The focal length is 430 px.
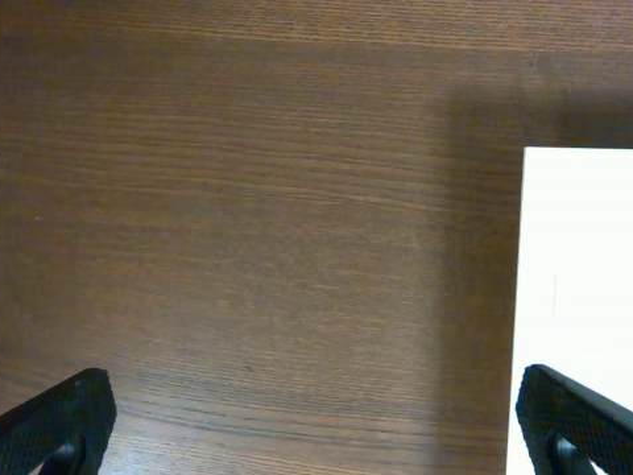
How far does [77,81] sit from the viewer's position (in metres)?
0.301

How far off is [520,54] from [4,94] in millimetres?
355

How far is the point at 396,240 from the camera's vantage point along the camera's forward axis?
0.277 meters

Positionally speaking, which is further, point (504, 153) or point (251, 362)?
point (251, 362)

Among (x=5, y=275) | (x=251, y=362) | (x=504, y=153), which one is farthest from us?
(x=5, y=275)

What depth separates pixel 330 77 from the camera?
27.9cm

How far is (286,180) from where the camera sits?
285 millimetres

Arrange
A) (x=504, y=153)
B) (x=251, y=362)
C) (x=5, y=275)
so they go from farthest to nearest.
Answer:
(x=5, y=275) > (x=251, y=362) > (x=504, y=153)

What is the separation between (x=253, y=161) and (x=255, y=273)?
75mm

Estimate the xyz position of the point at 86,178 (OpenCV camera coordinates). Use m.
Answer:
(-0.162, -0.041, 0.302)

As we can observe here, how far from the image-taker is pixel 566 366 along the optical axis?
265 millimetres

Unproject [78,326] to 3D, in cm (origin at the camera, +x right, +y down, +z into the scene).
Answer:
(-17.0, 6.4, 30.6)

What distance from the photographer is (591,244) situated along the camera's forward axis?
0.261 m

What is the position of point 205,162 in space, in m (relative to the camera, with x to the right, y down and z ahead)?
(-0.075, -0.051, 0.291)

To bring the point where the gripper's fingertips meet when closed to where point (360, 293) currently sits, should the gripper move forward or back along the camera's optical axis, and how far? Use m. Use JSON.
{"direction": "forward", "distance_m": 0.186}

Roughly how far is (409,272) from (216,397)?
0.157m

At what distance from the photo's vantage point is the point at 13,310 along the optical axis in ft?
1.023

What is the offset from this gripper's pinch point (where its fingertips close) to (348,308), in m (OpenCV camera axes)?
(0.022, 0.012, 0.187)

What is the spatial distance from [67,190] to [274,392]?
0.204 meters

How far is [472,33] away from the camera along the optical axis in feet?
0.878

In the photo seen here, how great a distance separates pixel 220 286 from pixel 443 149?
17.2 centimetres

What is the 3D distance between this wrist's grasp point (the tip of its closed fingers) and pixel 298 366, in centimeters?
19.9

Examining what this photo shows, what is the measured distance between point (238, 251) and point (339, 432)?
0.139 meters

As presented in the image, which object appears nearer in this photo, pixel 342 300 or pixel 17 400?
pixel 342 300

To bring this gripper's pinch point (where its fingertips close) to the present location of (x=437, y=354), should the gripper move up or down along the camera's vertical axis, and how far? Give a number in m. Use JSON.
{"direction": "down", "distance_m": 0.041}

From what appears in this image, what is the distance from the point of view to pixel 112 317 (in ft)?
0.992
